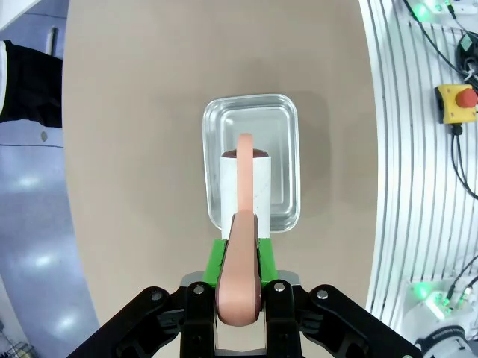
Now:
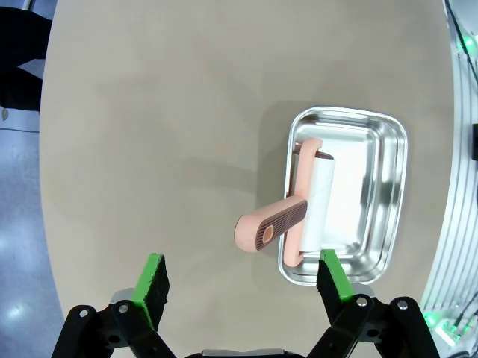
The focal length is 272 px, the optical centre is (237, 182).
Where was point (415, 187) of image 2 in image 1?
[336, 151]
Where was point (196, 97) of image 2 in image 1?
[155, 107]
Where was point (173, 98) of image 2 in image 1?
[141, 110]
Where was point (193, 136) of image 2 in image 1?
[155, 134]
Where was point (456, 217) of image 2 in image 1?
[430, 183]
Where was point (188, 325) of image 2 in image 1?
[169, 278]
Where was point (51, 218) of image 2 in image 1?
[74, 204]
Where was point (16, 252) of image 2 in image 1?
[62, 258]
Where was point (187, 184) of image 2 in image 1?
[155, 168]
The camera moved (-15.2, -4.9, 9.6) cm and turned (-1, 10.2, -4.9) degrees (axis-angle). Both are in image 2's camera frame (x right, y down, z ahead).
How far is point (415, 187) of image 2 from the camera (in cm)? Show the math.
In image 1: (336, 151)
Lens distortion: too large to triangulate
Depth by eye ≈ 30.0 cm
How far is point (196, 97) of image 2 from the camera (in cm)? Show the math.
In image 1: (155, 107)
Lens distortion: too large to triangulate
Depth by eye ≈ 30.1 cm
